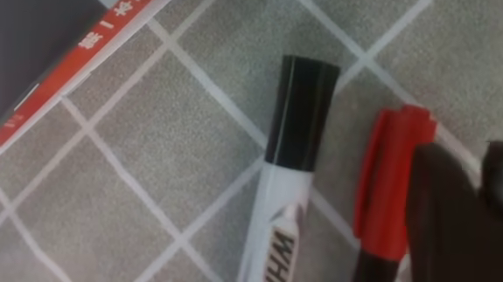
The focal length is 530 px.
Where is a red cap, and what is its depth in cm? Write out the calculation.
Location: (393, 168)
Edges: (373, 253), (410, 105)
Size in pixels = sqrt((410 - 373)**2 + (253 - 105)**2) = 153 px
True size ~ 4.1 cm
Distance = focal length * true size / size in pixels = 530 * 4.1 / 153 = 14.2 cm
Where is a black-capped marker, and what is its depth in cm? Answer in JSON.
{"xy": [292, 126], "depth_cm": 14.5}
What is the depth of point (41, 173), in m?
0.18
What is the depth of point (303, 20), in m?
0.16
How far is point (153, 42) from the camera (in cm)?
16.9
